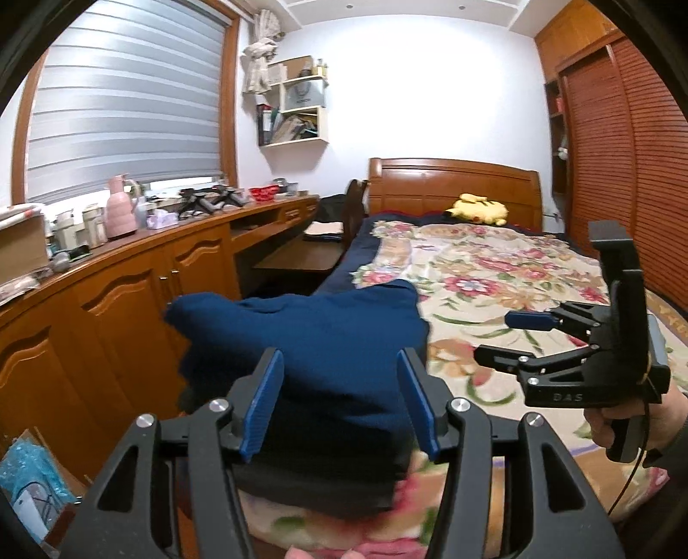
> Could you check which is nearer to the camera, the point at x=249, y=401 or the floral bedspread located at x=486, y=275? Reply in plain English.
From the camera's viewpoint, the closer of the point at x=249, y=401 and the floral bedspread located at x=486, y=275 is the point at x=249, y=401.
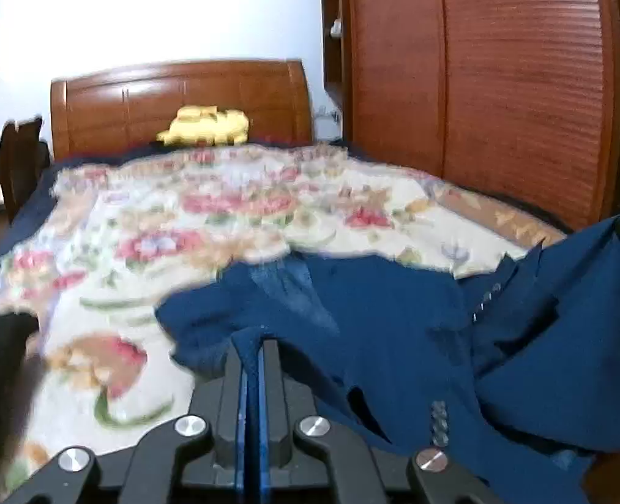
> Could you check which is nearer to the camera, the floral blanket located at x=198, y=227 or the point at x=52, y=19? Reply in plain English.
From the camera's viewpoint, the closer of the floral blanket located at x=198, y=227 and the point at x=52, y=19 is the floral blanket located at x=198, y=227.
